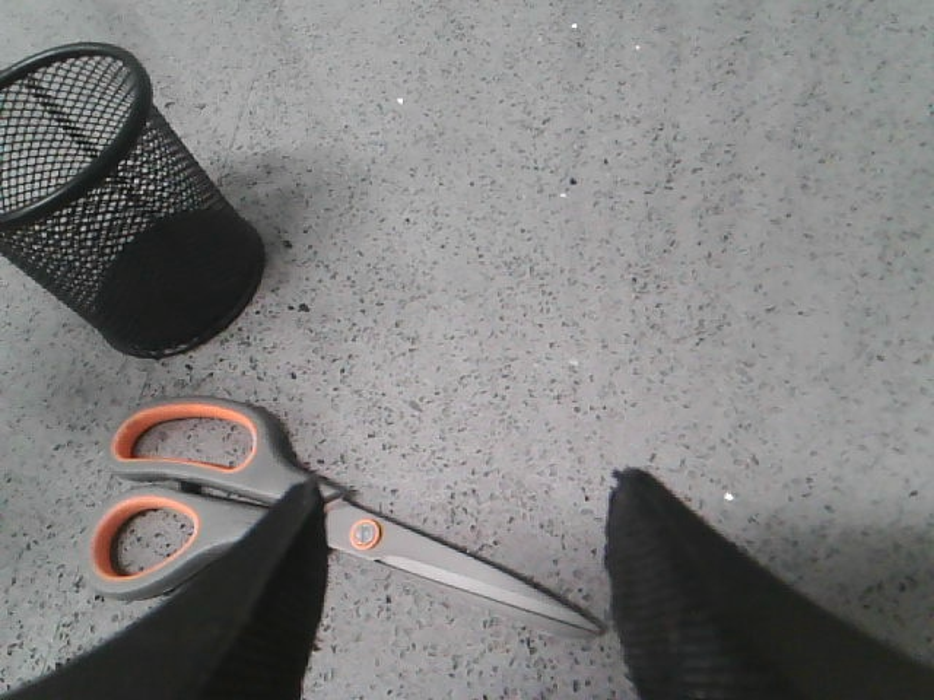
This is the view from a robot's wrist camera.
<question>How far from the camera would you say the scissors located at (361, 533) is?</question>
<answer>Looks like 241 mm.</answer>
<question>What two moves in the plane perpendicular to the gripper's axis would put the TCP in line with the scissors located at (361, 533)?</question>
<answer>Shift 37 mm left and 76 mm down.</answer>
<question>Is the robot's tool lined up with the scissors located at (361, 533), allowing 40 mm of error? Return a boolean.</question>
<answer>False</answer>
